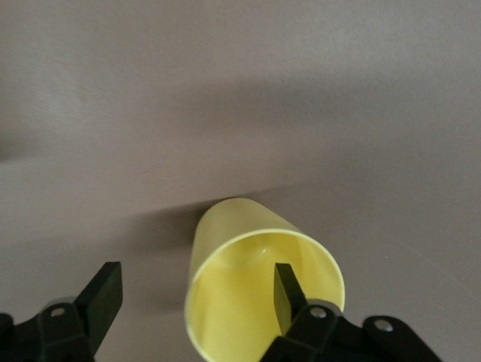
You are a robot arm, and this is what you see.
From the hand camera's perspective, the cup seen at 240,304 is offset from the gripper centerline by 0.025 m down.
Compared with the fingertips, the cup seen at 240,304 sits off to the side by 0.024 m right.
The gripper's remaining advance to be level with the cup seen at 240,304 is 0.030 m.
